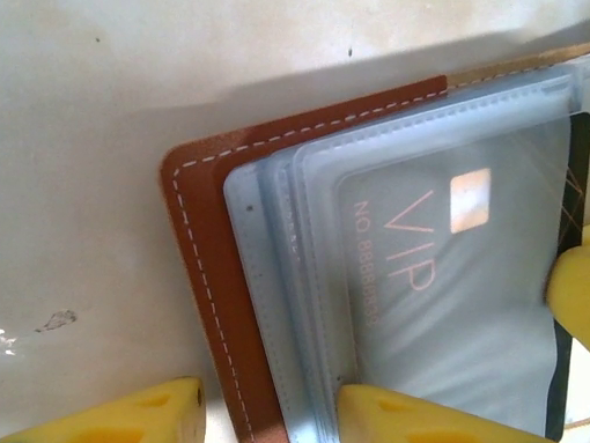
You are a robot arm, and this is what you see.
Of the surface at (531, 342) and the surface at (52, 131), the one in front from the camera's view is the surface at (52, 131).
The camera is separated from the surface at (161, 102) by 3.0 in.
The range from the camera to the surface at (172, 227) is 2.9 in.
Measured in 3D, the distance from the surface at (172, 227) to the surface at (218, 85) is 1.0 in.
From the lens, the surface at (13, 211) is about 2.9 in away.
